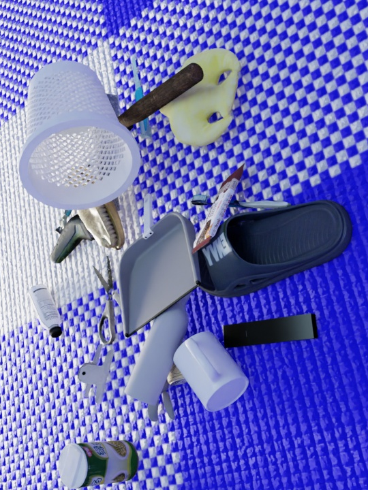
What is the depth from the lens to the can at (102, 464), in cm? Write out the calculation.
Edge pixels: (57, 467), (138, 460)
Real size parallel to the image plane ~ 13.1 cm
Apparent size = sqrt((138 - 57)**2 + (467 - 460)**2) = 81 px
Focal length ~ 630 px
Distance from the camera = focal length * real size / apparent size = 630 * 13.1 / 81 = 101.9 cm
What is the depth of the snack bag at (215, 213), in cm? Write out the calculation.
Edge pixels: (241, 165), (198, 250)
Real size parallel to the image plane ~ 14.4 cm
Apparent size = sqrt((241 - 198)**2 + (250 - 165)**2) = 95 px
Distance from the camera = focal length * real size / apparent size = 630 * 14.4 / 95 = 95.5 cm
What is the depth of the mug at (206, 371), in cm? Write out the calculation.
Edge pixels: (188, 337), (233, 402)
Real size parallel to the image plane ~ 11.4 cm
Apparent size = sqrt((233 - 188)**2 + (402 - 337)**2) = 79 px
Distance from the camera = focal length * real size / apparent size = 630 * 11.4 / 79 = 90.9 cm
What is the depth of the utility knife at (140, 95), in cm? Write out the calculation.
Edge pixels: (133, 54), (146, 138)
Real size parallel to the image plane ~ 15.8 cm
Apparent size = sqrt((146 - 133)**2 + (138 - 54)**2) = 85 px
Distance from the camera = focal length * real size / apparent size = 630 * 15.8 / 85 = 117.1 cm
